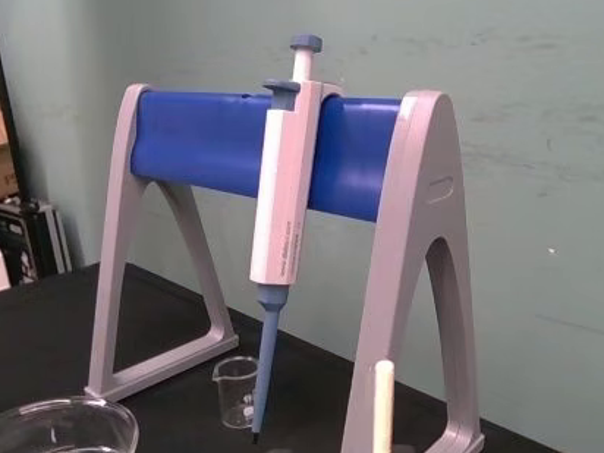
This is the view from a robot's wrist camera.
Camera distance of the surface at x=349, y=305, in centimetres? 96.1
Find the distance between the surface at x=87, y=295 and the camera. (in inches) 30.2
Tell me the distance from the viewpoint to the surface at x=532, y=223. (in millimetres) 697
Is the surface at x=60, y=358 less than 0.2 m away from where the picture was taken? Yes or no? No
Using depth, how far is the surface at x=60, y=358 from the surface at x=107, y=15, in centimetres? 91.5
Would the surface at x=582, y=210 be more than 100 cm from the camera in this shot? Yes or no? No
